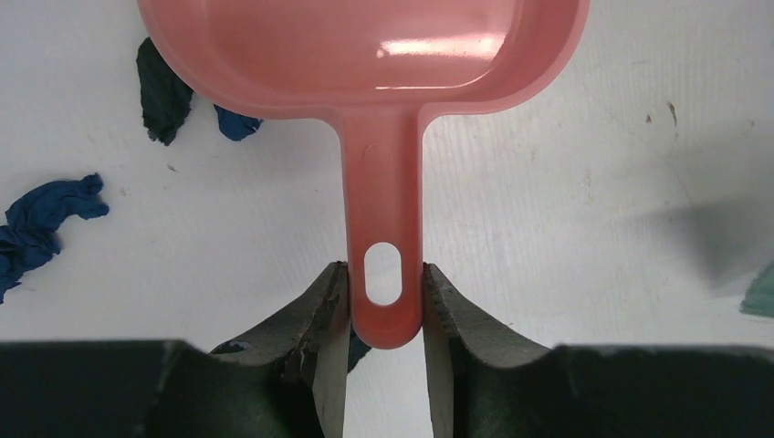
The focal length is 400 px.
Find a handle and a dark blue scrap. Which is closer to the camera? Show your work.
Handle: at (380, 132), depth ≈ 11.5 cm
Dark blue scrap: at (60, 200), depth ≈ 24.8 cm
Compare the depths: 11.5 < 24.8
Closer to the camera: handle
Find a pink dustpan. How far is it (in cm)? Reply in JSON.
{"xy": [342, 43], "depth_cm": 12.6}
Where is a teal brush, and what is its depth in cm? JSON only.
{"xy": [756, 305], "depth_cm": 29.5}
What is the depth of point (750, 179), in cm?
27.2
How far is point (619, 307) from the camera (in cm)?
29.4
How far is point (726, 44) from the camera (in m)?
0.248
